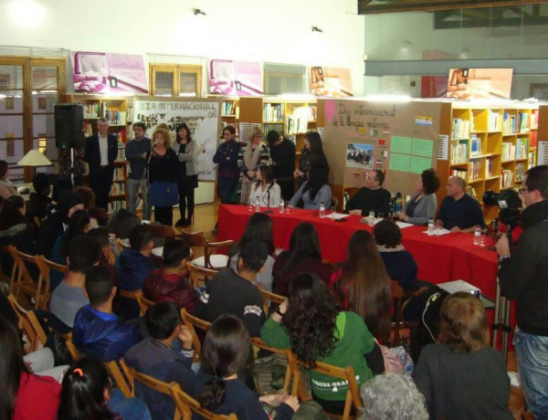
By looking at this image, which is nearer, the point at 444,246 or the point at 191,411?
the point at 191,411

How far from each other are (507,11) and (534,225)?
11314mm

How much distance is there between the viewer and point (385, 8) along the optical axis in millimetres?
15445

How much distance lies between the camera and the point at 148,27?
12.4 metres

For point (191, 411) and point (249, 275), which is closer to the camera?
point (191, 411)

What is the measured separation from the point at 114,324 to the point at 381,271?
1.68m

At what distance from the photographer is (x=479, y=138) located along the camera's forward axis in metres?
10.9

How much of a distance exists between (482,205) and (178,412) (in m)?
8.74

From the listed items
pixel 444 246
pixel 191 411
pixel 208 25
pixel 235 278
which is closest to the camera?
pixel 191 411

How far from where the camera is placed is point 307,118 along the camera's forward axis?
1377 centimetres

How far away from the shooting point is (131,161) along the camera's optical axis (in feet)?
34.4

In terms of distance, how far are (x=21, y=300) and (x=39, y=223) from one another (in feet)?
3.78

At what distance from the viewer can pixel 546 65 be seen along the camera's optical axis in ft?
43.4

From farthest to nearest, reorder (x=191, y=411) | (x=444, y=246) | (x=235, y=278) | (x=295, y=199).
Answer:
(x=295, y=199), (x=444, y=246), (x=235, y=278), (x=191, y=411)

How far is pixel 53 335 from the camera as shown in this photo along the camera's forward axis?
4172mm

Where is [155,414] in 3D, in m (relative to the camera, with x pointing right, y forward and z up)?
(-0.60, 3.59, -1.03)

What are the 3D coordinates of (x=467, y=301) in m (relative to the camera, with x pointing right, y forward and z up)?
(0.88, 3.23, -0.42)

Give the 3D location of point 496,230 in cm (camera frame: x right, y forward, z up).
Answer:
(217, 693, -20)

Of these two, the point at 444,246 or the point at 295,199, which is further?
the point at 295,199

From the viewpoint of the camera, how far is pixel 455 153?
1006 cm

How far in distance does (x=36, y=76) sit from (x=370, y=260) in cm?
804

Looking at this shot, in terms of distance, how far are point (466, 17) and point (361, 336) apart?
12.1m

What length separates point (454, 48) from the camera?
14.5m
